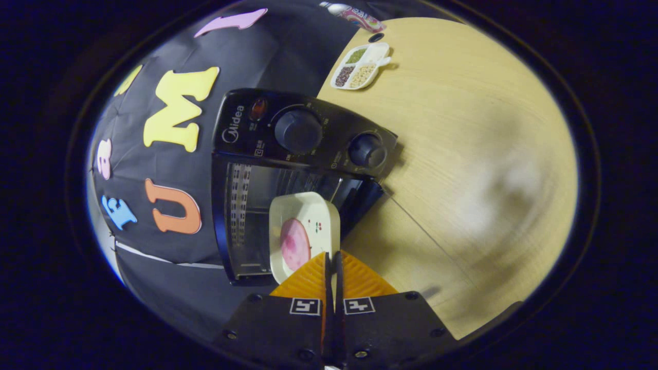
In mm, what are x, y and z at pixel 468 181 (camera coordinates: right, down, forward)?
(144, -9, 126)

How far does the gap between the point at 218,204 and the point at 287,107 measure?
0.390ft

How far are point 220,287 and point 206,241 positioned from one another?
0.29 meters

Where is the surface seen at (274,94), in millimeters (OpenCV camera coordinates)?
(-39, -75, 92)

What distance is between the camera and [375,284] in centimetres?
8.5

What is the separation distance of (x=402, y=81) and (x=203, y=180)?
0.69m

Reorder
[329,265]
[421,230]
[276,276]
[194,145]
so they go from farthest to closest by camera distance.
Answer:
[194,145] → [276,276] → [421,230] → [329,265]

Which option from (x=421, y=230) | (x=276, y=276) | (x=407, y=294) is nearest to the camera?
(x=407, y=294)

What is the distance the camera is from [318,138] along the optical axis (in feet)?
0.38

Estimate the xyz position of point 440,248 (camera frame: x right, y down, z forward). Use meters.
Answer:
(0.124, 0.077, 0.144)

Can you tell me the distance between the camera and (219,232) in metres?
0.15

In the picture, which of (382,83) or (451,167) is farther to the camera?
(382,83)

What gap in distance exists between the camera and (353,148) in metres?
0.15

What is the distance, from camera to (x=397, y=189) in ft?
0.66

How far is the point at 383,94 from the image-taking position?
22.0 centimetres

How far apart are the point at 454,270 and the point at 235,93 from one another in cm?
27.3

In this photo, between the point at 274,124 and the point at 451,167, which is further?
the point at 451,167

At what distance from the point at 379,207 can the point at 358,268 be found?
0.13 meters

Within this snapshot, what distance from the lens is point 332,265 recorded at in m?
0.12

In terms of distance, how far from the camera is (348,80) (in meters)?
0.27

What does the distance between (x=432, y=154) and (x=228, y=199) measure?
23.0cm

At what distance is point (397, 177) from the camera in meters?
0.20

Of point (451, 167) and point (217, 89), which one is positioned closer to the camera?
point (451, 167)
